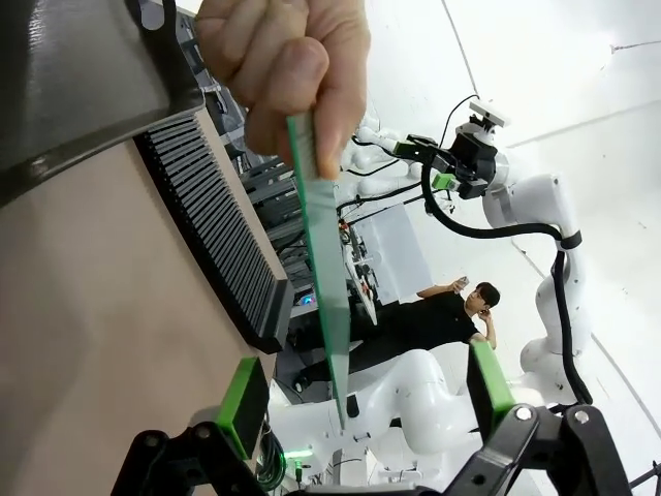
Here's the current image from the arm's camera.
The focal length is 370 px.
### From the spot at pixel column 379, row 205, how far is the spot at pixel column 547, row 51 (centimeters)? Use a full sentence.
A straight line from the spot at pixel column 379, row 205 to the spot at pixel column 547, row 51 would be 300.0 cm long.

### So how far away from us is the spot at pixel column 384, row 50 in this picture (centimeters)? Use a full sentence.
In camera coordinates, the spot at pixel column 384, row 50 has a depth of 359.9 cm.

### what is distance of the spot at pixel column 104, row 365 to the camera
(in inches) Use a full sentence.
From where the picture was taken, the spot at pixel column 104, row 365 is about 10.8 in away.

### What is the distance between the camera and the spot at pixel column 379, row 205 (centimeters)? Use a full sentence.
The z-distance from the camera to the spot at pixel column 379, row 205 is 269.4 cm.

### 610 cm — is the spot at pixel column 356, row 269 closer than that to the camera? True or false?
true

